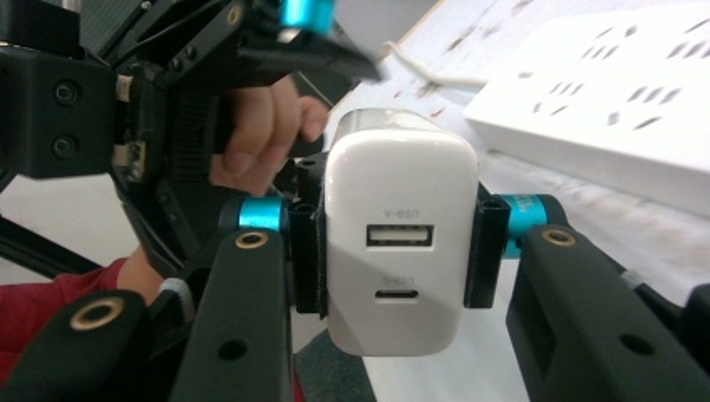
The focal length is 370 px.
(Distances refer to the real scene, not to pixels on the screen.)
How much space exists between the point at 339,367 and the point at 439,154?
0.282 m

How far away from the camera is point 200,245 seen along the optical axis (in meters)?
0.135

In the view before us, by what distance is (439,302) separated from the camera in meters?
0.091

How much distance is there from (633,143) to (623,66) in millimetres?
52

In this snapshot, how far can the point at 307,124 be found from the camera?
19.4cm

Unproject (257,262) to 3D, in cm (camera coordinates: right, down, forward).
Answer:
(-1.9, 1.2, 6.9)

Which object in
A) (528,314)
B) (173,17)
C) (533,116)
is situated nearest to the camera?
(528,314)

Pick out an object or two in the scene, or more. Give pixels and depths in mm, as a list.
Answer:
- charger (402, 226): 86 mm
- power strip (618, 108): 159 mm

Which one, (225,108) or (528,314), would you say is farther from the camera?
(225,108)

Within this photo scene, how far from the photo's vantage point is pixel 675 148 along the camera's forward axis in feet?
0.430

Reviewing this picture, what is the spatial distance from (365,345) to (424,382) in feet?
0.326

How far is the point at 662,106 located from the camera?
145 millimetres

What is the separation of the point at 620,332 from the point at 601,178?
0.468ft

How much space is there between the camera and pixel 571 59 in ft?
0.653

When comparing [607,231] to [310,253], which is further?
[607,231]

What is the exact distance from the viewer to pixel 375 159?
80 mm

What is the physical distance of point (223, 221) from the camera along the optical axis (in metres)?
0.090

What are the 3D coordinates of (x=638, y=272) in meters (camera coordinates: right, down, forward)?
(0.111, 0.028, 0.141)
